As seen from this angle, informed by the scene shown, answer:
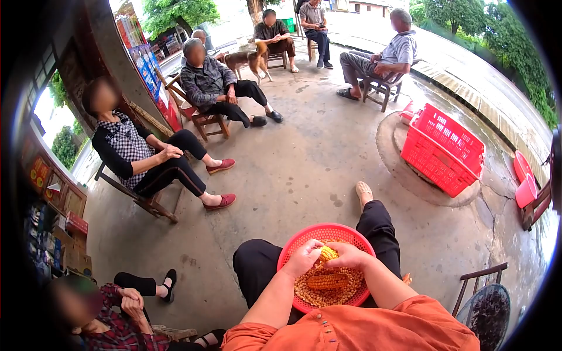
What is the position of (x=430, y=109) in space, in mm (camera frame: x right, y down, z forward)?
(1073, -469, 1026)

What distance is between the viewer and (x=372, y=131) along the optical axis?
4.693 ft

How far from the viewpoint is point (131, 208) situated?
3.940 feet

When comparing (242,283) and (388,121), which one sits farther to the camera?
(388,121)

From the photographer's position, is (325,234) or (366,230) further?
(325,234)

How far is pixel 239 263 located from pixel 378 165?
1.112m

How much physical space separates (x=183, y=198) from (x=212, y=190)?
0.823 ft

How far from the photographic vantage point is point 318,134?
144.9cm

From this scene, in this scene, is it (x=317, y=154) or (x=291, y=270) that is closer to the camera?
(x=291, y=270)

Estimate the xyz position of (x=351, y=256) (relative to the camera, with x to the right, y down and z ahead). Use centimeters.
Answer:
(16.4, 23.2, 43.0)

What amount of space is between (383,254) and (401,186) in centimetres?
78.9

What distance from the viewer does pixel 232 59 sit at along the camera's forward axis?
74.04 inches

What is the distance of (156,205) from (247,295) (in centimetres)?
90.6

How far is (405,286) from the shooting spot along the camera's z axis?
32.0 centimetres

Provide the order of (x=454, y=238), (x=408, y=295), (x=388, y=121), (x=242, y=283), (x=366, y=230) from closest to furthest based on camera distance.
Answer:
1. (x=408, y=295)
2. (x=242, y=283)
3. (x=366, y=230)
4. (x=454, y=238)
5. (x=388, y=121)

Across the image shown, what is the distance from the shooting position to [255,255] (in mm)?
467

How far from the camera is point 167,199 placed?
3.839 ft

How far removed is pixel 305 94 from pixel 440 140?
4.773 ft

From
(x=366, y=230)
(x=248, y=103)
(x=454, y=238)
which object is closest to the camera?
(x=366, y=230)

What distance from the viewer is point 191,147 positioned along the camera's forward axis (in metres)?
1.051

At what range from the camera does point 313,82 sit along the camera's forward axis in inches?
83.09

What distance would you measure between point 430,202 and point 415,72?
3.214 meters

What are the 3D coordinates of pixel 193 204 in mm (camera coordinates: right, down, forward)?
(-703, 242, 1150)
